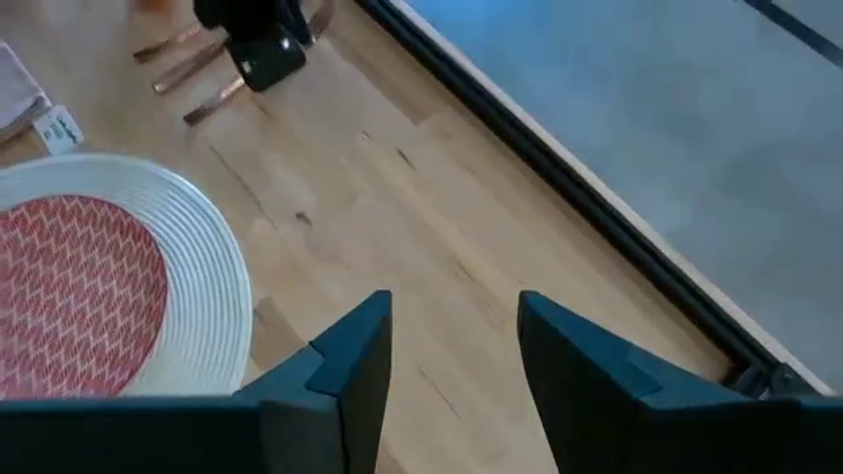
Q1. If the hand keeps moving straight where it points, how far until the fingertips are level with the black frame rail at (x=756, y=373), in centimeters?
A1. approximately 20.6 cm

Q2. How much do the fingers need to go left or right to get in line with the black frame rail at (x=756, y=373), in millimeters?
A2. right: 276 mm

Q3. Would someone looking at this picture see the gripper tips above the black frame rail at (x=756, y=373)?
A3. yes

